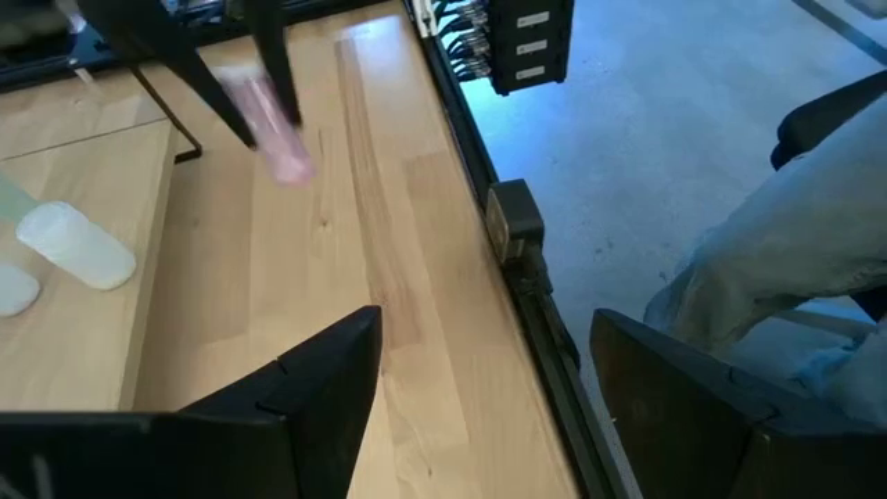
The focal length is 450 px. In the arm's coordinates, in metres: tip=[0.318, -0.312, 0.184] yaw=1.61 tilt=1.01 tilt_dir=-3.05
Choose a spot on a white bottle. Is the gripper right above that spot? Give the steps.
White bottle: pixel (53, 229)
Where the gripper would land: (494, 484)
Error right in the picture ≈ -0.265 m
Error up in the picture ≈ 0.129 m
Picture right, in the arm's axes = (cos(yaw), sin(yaw)) = (cos(1.61), sin(1.61)) = (-0.039, 0.999)
Picture up, in the arm's axes = (-sin(yaw), cos(yaw)) = (-0.999, -0.039)
Move = error right · picture right + error up · picture up = -0.265 · (-0.039, 0.999) + 0.129 · (-0.999, -0.039) = (-0.119, -0.270) m
Goal = tip + move = (0.318, -0.312) + (-0.119, -0.270) = (0.199, -0.582) m
Distance to move = √((-0.119)² + (-0.270)²) = 0.295 m
Lined up (within 0.02 m)? 0.295 ≥ 0.02, so no
